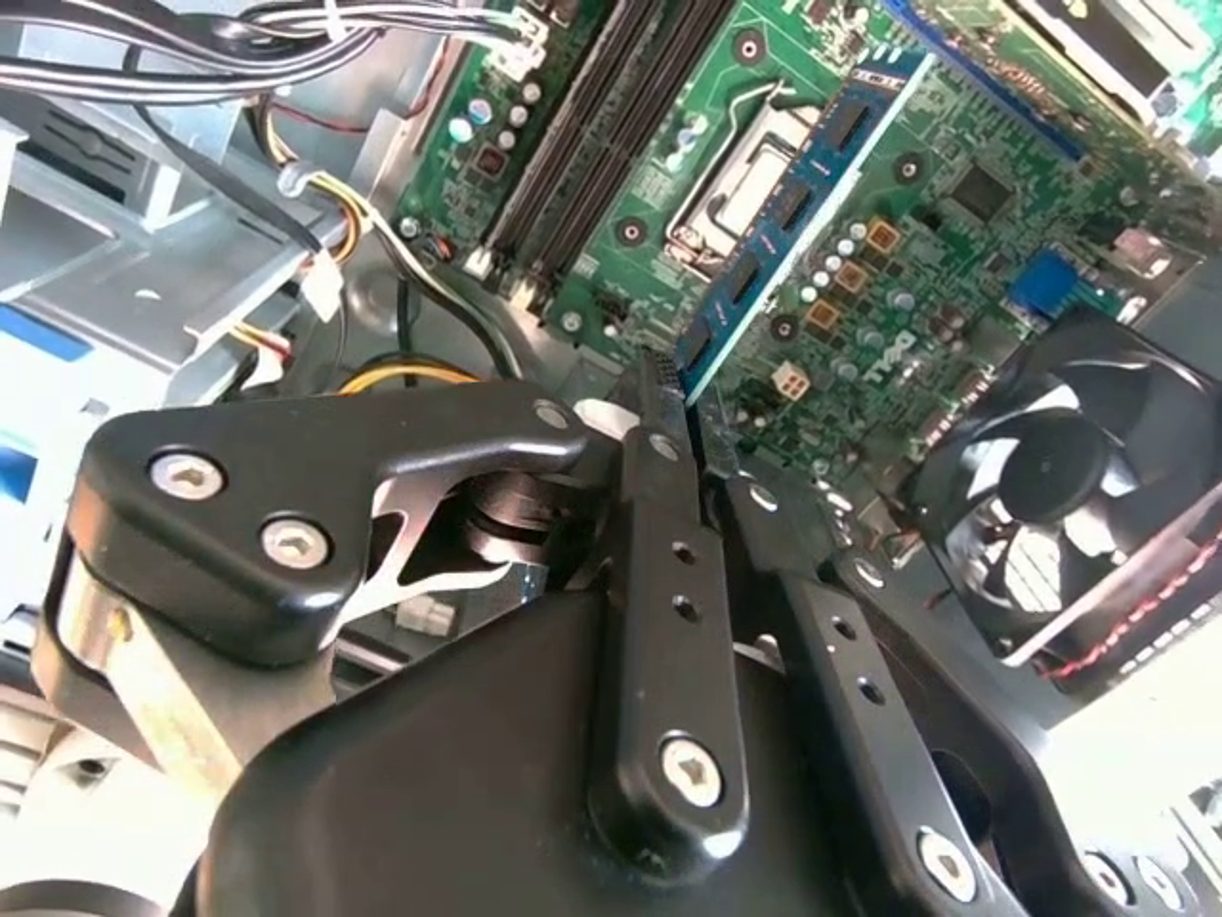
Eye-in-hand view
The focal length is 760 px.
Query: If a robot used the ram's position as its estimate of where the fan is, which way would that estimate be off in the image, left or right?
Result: left
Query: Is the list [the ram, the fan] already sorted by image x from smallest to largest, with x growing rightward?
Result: yes
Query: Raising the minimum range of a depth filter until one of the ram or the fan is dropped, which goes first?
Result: the ram
